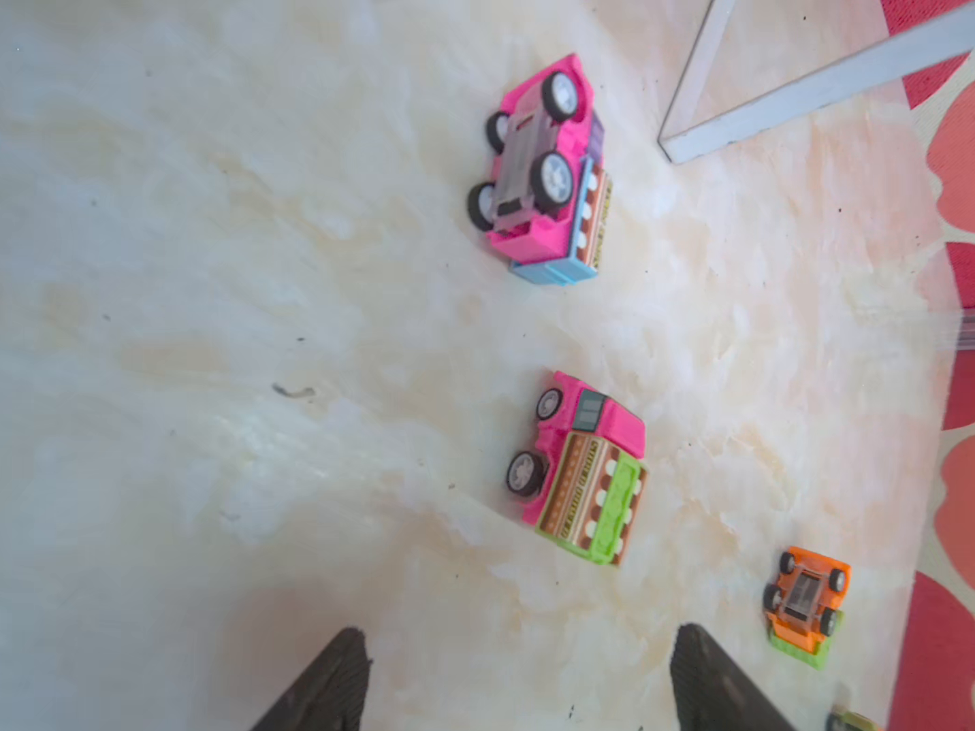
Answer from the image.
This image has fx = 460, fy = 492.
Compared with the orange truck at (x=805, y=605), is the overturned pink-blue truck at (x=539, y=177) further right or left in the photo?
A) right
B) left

B

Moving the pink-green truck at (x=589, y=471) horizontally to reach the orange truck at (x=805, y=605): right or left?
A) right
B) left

A

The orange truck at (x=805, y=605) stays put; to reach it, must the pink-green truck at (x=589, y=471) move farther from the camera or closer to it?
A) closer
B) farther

B

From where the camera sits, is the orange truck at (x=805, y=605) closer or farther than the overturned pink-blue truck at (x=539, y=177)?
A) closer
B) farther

B

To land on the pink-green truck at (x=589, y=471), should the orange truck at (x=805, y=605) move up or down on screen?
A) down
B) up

B

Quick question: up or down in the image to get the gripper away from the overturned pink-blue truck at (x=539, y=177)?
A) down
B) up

A

